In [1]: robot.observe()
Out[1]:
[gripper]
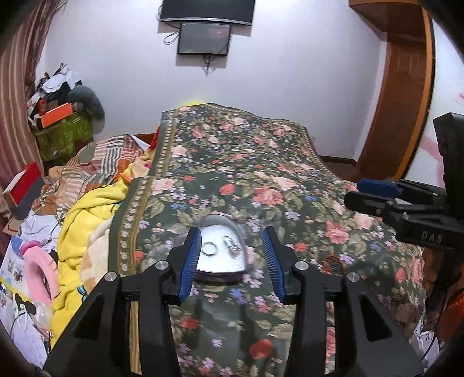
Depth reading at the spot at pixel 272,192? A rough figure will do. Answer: 34 centimetres
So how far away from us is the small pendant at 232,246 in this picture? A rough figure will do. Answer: 23 centimetres
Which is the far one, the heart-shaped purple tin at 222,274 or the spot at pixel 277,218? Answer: the spot at pixel 277,218
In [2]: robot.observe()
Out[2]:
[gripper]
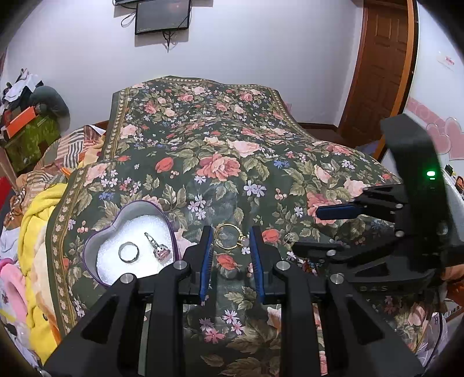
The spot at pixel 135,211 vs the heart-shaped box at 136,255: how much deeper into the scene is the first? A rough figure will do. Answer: 3 centimetres
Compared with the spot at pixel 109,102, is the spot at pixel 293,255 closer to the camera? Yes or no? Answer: yes
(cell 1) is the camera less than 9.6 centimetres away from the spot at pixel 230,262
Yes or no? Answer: no
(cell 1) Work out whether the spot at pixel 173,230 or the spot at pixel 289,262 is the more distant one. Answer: the spot at pixel 173,230
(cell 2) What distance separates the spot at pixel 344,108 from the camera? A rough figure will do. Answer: 175 centimetres
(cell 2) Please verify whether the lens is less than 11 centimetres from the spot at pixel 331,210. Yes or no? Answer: no
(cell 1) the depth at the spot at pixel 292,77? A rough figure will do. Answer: 135 centimetres
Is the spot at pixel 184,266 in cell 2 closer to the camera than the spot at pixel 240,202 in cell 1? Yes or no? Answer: yes
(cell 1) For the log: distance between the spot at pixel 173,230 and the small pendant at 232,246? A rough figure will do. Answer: 10 centimetres
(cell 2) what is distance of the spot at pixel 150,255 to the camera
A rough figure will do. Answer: 14 centimetres
